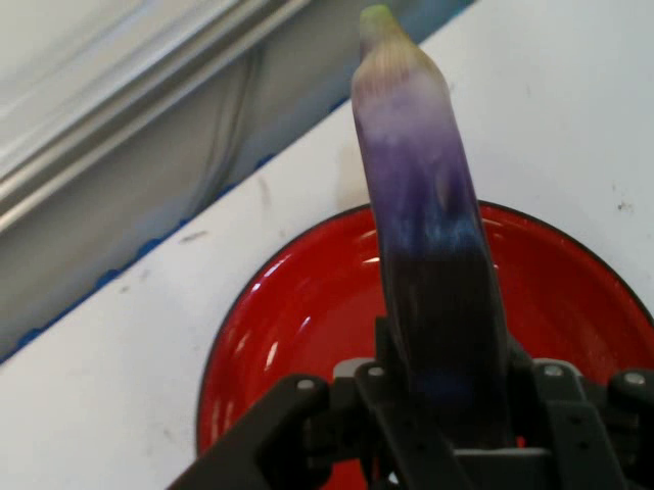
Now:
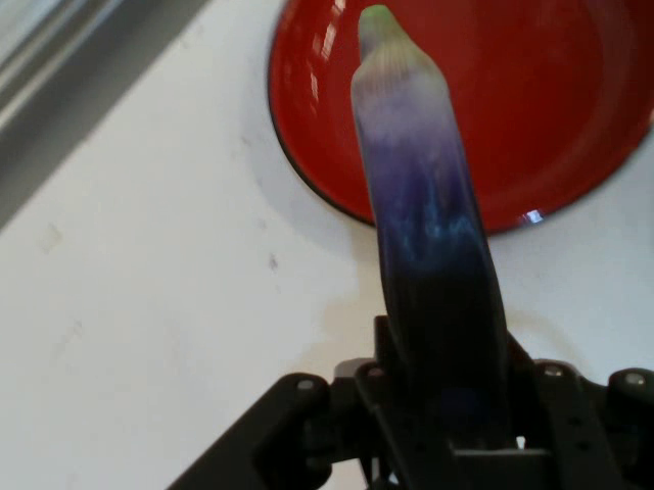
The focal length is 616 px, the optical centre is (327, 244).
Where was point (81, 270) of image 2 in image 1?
out of view
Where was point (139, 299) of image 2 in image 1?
out of view
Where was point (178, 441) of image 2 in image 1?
out of view
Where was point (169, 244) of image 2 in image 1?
out of view
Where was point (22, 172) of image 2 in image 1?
out of view
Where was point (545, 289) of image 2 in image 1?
out of view
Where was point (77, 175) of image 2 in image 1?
out of view
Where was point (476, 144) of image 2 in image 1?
out of view
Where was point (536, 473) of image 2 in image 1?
on the gripper
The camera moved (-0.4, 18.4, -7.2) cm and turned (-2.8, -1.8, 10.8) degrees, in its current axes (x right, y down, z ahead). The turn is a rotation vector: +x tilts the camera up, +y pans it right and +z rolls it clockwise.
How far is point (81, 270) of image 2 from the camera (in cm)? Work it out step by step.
In image 1: out of view, so can't triangulate
Depth by eye ≈ 45.2 cm
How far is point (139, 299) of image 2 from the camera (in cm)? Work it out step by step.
In image 1: out of view, so can't triangulate
Depth by eye ≈ 43.5 cm
